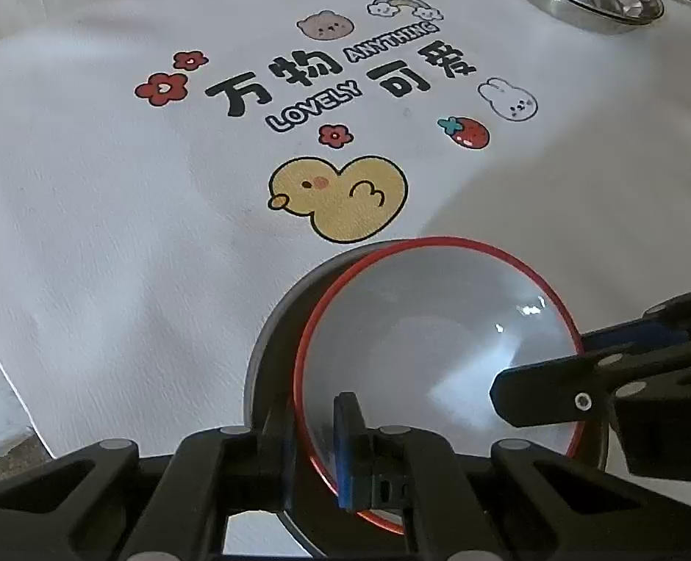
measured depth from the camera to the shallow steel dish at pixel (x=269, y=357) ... 16.7 cm
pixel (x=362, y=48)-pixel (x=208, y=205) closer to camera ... Pixel (x=208, y=205)
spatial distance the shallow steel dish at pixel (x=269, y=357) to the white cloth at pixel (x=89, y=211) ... 14.8 cm
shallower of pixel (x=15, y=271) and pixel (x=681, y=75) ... Pixel (x=15, y=271)
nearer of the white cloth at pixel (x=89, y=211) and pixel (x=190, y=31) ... The white cloth at pixel (x=89, y=211)
